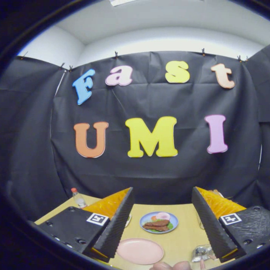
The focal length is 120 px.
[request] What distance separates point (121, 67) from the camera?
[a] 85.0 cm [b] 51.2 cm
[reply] a
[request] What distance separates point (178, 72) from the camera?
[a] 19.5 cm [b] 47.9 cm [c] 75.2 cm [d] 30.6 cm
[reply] c
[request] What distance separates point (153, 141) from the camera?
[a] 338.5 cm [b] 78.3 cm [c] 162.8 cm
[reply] b
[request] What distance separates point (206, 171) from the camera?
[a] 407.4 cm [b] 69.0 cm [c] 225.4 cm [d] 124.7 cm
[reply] b
